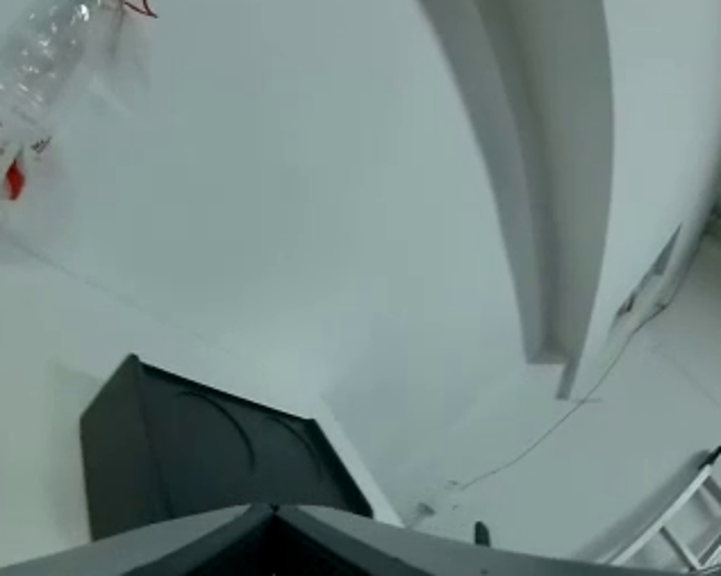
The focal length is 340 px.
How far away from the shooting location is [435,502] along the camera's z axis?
165.5cm

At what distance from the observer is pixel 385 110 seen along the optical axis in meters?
0.454

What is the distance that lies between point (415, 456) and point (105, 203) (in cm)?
141.8

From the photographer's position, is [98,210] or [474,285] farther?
[474,285]

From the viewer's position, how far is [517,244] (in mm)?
826

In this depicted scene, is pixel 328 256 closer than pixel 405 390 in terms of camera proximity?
Yes

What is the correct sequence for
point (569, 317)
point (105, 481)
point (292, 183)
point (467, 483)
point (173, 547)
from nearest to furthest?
point (173, 547)
point (105, 481)
point (292, 183)
point (569, 317)
point (467, 483)

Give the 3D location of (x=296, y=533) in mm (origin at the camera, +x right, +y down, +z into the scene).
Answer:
(-14, 66, 77)

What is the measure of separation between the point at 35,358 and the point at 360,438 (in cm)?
91.8

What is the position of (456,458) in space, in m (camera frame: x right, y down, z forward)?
(0.491, 0.796, 1.559)

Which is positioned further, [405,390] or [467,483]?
[467,483]

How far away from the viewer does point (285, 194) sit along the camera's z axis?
43.6 centimetres

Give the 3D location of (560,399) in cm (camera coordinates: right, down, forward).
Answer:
(111.2, 56.0, 178.0)

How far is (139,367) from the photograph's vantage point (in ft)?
0.607

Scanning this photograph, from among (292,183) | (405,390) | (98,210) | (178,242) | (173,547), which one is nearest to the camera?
(173,547)

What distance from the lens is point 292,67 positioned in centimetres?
35.8

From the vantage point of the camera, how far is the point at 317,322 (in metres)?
0.598

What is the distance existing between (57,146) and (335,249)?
0.388 metres

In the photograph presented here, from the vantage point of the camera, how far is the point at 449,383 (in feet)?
3.524

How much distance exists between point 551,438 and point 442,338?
1.337 meters

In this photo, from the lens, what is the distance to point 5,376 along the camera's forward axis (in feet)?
0.500

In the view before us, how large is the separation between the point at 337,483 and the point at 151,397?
216mm

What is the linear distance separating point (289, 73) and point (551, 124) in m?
0.487
